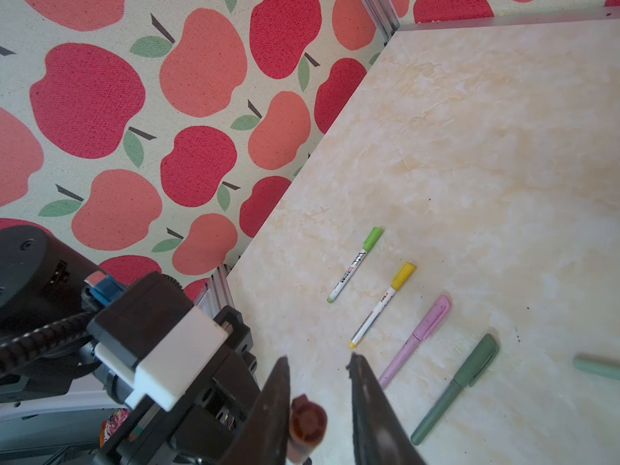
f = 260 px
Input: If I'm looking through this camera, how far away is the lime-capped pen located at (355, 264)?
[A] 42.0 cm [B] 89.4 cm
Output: [A] 42.0 cm
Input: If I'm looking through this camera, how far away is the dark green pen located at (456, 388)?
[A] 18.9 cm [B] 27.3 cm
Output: [B] 27.3 cm
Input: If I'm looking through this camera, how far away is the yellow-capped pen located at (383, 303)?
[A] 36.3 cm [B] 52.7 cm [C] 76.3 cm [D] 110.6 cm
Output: [A] 36.3 cm
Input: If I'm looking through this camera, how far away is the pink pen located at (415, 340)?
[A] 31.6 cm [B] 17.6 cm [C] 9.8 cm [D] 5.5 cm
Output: [A] 31.6 cm
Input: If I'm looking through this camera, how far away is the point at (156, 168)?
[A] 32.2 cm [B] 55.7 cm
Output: [B] 55.7 cm
